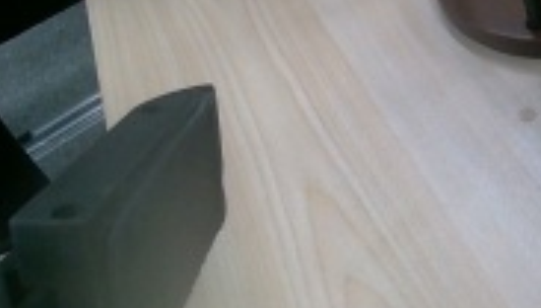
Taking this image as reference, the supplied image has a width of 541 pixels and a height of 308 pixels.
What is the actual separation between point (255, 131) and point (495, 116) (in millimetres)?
99

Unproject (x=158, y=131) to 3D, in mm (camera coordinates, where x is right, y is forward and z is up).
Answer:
(-14, 90, 3)

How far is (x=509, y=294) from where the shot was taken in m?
0.183

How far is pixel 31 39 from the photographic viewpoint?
177.6cm

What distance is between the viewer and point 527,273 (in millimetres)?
183

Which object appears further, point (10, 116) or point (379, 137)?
point (10, 116)

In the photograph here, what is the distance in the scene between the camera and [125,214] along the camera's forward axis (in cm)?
7.5

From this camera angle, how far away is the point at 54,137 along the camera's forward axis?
1498mm

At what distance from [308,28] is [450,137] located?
3.84 inches

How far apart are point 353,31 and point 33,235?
0.222 metres

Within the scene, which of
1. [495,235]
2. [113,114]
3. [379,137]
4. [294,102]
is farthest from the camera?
[113,114]

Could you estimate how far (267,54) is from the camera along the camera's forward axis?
29.4cm

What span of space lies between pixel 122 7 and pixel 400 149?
0.680 ft

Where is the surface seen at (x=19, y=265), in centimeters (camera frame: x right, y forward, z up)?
(-2.5, 7.4, -1.1)

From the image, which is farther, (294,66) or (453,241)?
(294,66)

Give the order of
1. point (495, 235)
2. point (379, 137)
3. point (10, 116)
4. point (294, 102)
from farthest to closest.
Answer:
point (10, 116) → point (294, 102) → point (379, 137) → point (495, 235)

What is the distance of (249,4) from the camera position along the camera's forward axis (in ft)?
1.057

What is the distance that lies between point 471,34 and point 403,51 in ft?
0.099

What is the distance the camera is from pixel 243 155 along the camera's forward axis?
26.6 cm

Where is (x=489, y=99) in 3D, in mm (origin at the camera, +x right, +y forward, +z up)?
(79, 223, 19)

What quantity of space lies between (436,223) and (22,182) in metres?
0.416

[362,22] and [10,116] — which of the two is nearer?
[362,22]

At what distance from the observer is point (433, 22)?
0.257 m
